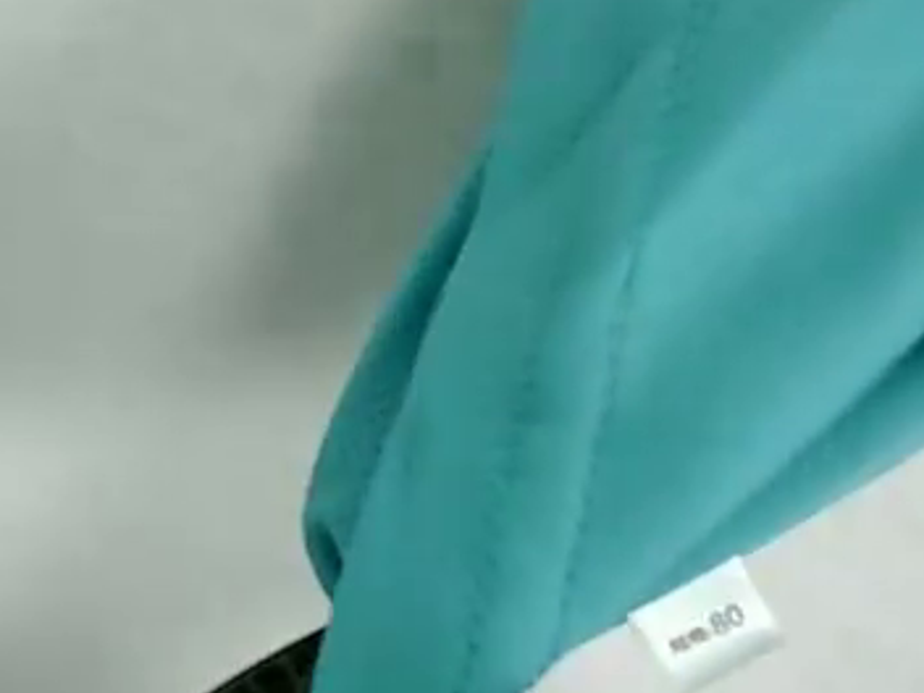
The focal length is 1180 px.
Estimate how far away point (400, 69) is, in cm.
15.0
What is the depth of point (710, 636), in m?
0.20
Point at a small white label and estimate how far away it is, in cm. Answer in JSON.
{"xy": [702, 631], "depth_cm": 19.9}
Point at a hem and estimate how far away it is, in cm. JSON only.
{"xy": [389, 662], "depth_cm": 11.4}
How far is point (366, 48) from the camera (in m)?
0.15
